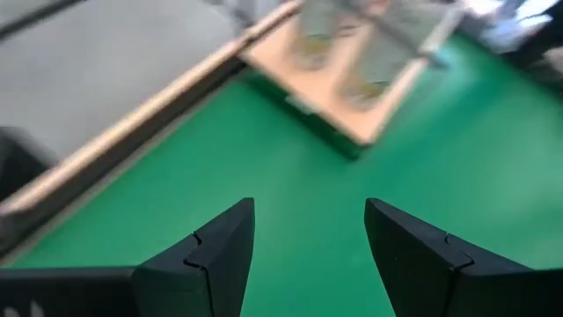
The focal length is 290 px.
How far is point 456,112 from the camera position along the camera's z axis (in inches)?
19.08

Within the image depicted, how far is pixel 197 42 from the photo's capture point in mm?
1672

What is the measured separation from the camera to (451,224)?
0.38 m

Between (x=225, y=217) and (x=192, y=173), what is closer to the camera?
(x=225, y=217)

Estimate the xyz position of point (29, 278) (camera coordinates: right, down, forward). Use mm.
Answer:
(-32, 15, 35)

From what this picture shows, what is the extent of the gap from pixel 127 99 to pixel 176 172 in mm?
1287

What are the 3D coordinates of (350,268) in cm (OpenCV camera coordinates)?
(7.7, 12.3, 32.9)

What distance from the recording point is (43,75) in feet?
4.45

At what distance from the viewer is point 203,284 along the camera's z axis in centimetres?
5.7

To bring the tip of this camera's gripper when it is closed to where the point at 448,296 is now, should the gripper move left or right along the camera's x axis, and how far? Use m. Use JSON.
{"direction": "right", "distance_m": 0.025}

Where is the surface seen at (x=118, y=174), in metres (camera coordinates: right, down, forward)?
(-0.188, 0.015, 0.321)

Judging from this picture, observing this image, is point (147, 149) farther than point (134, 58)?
No

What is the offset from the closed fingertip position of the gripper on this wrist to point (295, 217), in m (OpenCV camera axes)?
(0.003, 0.047, 0.233)

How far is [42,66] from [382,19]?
172.3 centimetres

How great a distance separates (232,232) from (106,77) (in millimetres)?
1678

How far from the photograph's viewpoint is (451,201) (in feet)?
1.31

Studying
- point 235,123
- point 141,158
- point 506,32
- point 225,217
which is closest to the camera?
point 225,217

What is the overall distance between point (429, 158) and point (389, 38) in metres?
0.24

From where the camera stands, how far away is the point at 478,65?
0.56 meters

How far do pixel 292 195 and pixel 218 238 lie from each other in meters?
0.28

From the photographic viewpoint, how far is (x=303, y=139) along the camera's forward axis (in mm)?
394

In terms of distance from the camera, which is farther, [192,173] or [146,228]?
[192,173]

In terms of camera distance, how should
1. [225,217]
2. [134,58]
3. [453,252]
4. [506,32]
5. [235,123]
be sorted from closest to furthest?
[453,252], [225,217], [235,123], [506,32], [134,58]

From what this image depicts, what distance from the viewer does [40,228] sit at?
0.944 feet

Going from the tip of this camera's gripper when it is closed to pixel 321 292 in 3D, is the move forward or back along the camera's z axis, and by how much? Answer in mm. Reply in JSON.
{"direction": "forward", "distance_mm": 201}

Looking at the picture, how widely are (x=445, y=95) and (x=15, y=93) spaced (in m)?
1.71

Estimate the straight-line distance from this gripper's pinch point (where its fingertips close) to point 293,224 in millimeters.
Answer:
236
